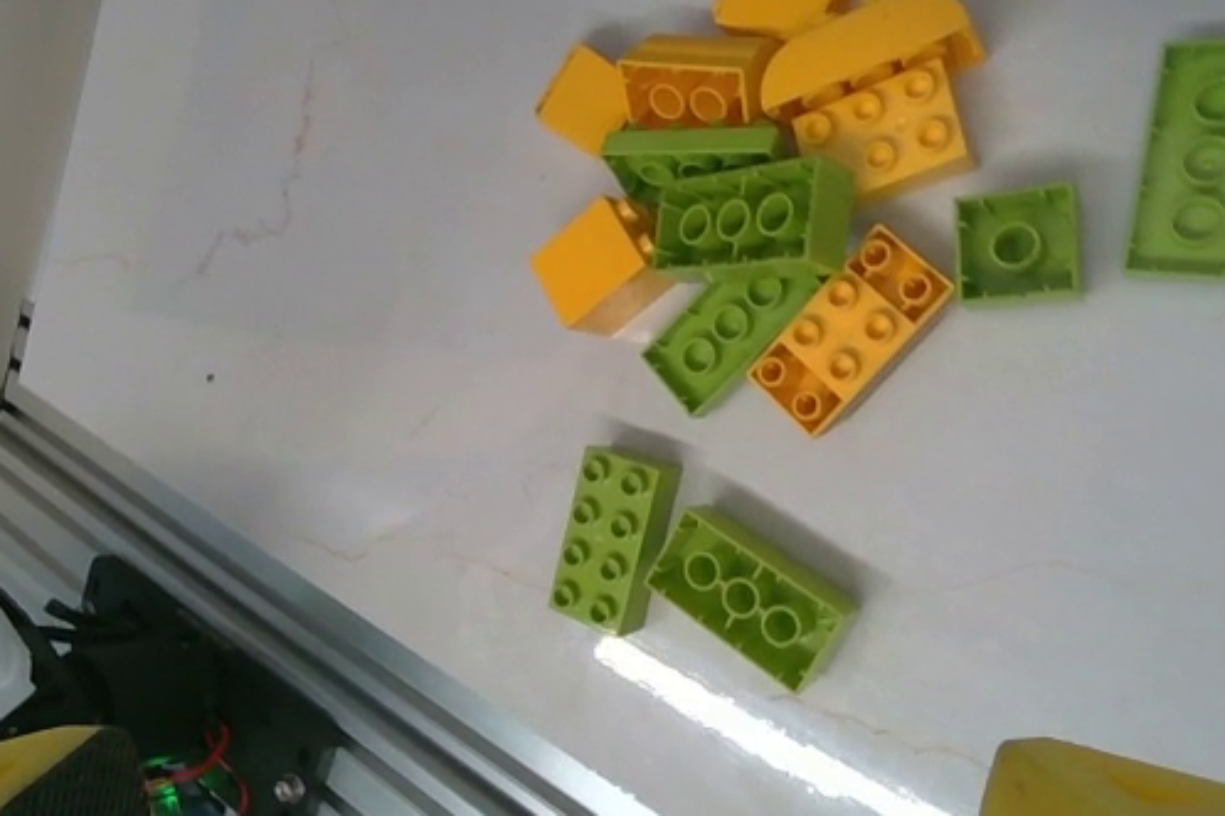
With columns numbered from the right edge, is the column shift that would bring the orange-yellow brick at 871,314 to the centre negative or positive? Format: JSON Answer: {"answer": "positive"}
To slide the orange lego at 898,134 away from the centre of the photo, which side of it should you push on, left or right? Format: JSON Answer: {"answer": "left"}
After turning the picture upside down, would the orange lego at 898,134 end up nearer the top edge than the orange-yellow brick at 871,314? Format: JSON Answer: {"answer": "no"}
